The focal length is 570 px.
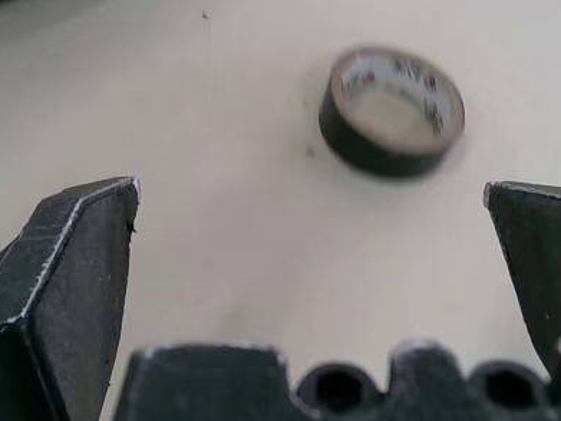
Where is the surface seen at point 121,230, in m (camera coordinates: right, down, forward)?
(-0.026, 0.003, 0.094)

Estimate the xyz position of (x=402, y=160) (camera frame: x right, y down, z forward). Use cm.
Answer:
(4.1, -1.7, 18.8)

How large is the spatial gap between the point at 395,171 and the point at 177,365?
15.2 cm

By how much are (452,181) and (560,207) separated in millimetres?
123

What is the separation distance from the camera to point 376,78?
0.690 feet

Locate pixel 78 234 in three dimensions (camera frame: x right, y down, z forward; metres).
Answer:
(-0.026, 0.003, 0.072)

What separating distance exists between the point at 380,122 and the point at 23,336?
166 millimetres

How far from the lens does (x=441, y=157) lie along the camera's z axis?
0.646ft

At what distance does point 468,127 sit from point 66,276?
0.187 metres

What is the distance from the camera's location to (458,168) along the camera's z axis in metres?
0.206

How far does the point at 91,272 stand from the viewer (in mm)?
76

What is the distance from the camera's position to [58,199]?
0.079 metres

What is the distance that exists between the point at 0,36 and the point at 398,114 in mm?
147

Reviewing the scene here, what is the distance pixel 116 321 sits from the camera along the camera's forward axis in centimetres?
8.8

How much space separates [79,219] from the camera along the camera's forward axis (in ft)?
0.242

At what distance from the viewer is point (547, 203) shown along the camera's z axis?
8.4 cm

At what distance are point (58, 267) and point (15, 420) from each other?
0.017 m

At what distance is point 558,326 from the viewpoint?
83mm
